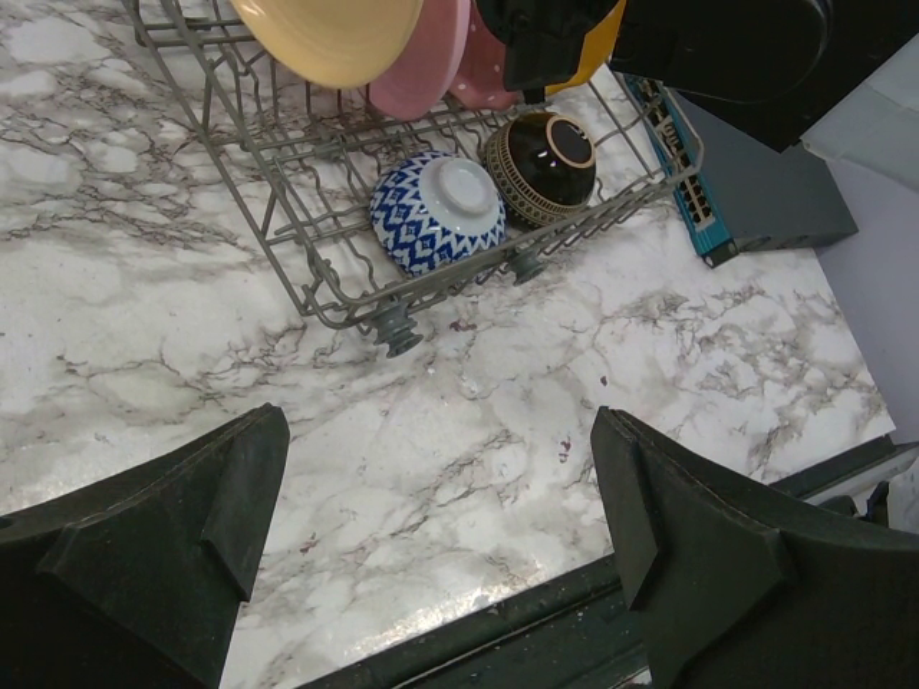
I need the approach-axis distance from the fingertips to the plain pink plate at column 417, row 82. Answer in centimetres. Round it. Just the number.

36

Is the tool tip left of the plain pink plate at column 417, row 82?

no

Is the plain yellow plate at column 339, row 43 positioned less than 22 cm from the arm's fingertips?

no

